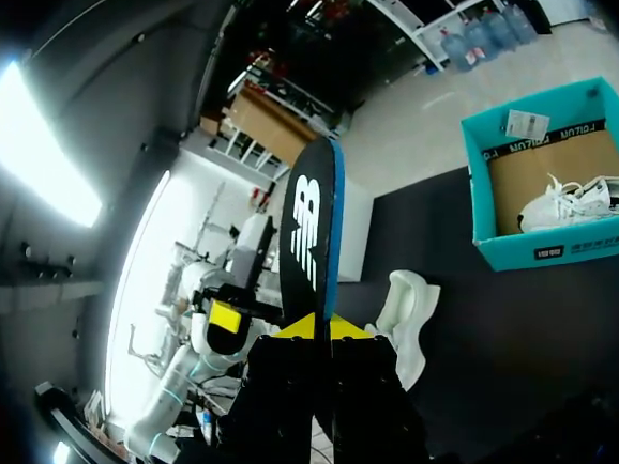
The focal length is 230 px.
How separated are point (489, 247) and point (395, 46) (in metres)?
4.159

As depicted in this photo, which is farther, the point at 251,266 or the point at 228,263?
the point at 228,263

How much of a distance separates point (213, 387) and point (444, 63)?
172.60 inches

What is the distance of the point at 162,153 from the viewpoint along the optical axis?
4.140 m

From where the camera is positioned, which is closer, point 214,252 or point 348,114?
point 348,114

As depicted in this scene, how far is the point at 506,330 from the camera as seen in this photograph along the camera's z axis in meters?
0.265

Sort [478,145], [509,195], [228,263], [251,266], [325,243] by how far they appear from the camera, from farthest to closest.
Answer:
[228,263] > [251,266] > [478,145] > [509,195] > [325,243]

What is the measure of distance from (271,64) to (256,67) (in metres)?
0.363

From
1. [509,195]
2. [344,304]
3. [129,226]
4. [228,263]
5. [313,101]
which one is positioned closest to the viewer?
[509,195]

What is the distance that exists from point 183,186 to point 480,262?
204.84 inches

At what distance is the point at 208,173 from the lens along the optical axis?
466.5cm

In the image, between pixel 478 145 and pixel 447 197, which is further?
pixel 447 197

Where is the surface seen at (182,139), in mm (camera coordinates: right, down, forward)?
(-2979, -2139, 4375)

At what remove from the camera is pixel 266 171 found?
502.8cm

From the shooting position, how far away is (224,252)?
2.962m

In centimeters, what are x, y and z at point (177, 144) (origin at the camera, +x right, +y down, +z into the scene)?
(-307.8, -200.0, 432.4)

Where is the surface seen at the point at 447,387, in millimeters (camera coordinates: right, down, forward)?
(267, 311, 308)

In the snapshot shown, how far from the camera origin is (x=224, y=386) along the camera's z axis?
5.822ft

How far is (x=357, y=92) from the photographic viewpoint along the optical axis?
364.2 cm

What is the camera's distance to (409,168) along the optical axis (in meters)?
1.814

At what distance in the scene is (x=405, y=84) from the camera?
2366mm

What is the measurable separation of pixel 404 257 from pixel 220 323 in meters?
0.476

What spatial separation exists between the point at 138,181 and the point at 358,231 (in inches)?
201.22
